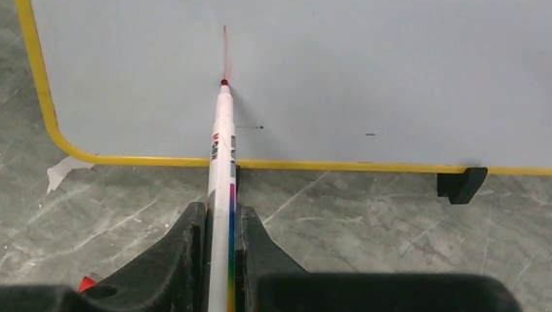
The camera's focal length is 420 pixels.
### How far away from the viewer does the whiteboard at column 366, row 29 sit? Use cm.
Around 20.1cm.

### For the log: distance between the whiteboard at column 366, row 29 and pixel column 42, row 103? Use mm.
Close to 159mm.

